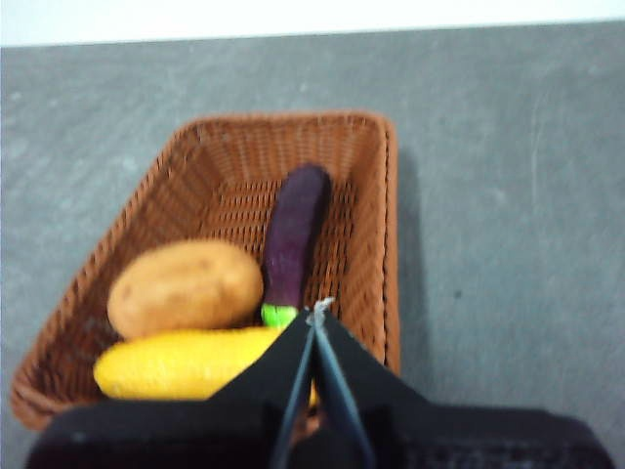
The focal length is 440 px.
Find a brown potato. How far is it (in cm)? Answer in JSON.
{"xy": [183, 288], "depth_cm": 25.4}
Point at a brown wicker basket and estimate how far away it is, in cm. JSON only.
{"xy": [366, 210], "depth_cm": 32.7}
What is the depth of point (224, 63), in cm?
65.2
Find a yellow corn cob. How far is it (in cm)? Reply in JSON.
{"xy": [181, 362], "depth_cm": 23.7}
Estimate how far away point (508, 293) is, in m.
0.311
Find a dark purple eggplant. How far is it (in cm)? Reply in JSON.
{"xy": [293, 234], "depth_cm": 31.2}
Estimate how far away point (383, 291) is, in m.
0.243
